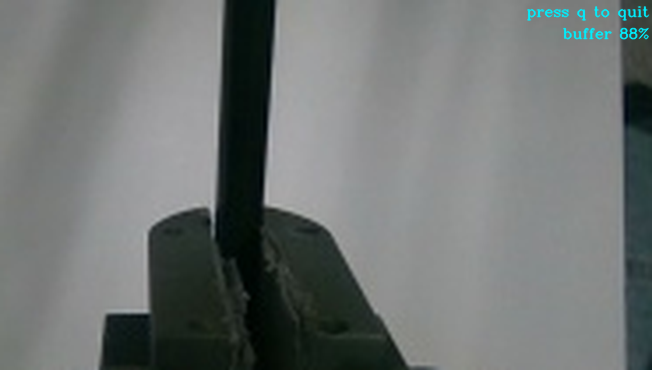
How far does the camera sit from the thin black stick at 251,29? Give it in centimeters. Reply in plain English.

The thin black stick at 251,29 sits 9.6 cm from the camera.

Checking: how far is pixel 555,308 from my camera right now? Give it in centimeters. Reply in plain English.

Pixel 555,308 sits 21.3 cm from the camera.

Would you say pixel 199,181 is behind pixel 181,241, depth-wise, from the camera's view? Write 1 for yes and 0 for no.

1

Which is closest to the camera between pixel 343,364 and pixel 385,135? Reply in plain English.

Between pixel 343,364 and pixel 385,135, the one that comes first in depth is pixel 343,364.

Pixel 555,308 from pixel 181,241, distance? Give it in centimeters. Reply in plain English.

As the crow flies, pixel 555,308 to pixel 181,241 is 12.9 cm.

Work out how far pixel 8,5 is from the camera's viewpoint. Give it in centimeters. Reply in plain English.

Seen from the camera, pixel 8,5 lies at a depth of 22.0 cm.

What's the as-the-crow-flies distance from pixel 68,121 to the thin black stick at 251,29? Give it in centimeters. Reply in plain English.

Straight-line distance, pixel 68,121 to the thin black stick at 251,29: 12.8 cm.

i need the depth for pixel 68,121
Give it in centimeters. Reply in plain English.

Along the camera's viewing axis, pixel 68,121 is 20.7 cm out.

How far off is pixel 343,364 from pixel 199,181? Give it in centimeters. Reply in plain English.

The distance of pixel 199,181 from pixel 343,364 is about 13.0 cm.

